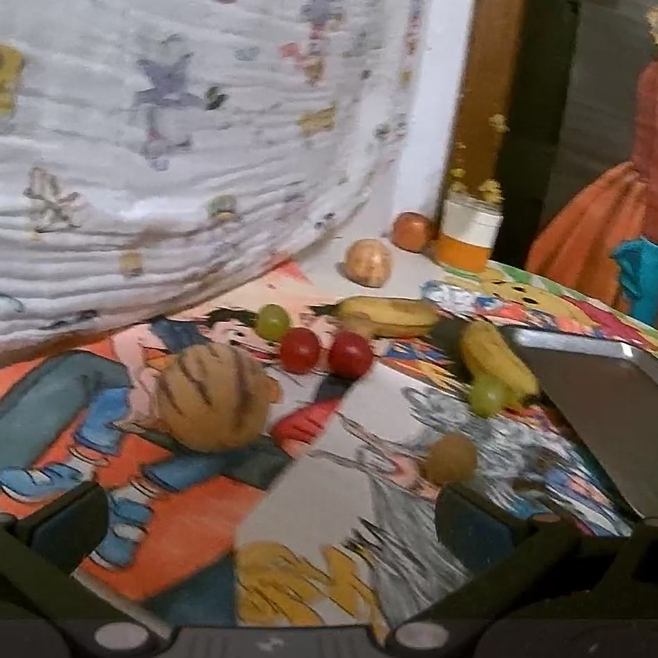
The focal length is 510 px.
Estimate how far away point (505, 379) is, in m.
0.33
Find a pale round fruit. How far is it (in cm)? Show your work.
Location: (368, 261)
Edge pixels: (346, 251), (392, 272)
Size in the image = √((392 − 346)² + (272 − 251)²) = 51 px
Physical size ≈ 5.5 cm
Distance from the camera = focal length × physical size / size in the image = 510 × 5.5 / 51 = 55.0 cm
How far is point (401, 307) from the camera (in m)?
0.41
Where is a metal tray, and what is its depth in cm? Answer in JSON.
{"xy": [641, 410], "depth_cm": 36.6}
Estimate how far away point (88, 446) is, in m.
0.22
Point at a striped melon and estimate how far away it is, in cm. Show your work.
Location: (213, 397)
Edge pixels: (157, 373), (266, 423)
Size in the image = √((266 − 157)² + (423 − 373)²) = 120 px
Physical size ≈ 5.3 cm
Distance from the camera = focal length × physical size / size in the image = 510 × 5.3 / 120 = 22.5 cm
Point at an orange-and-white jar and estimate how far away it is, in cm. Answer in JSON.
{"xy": [469, 233], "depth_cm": 65.9}
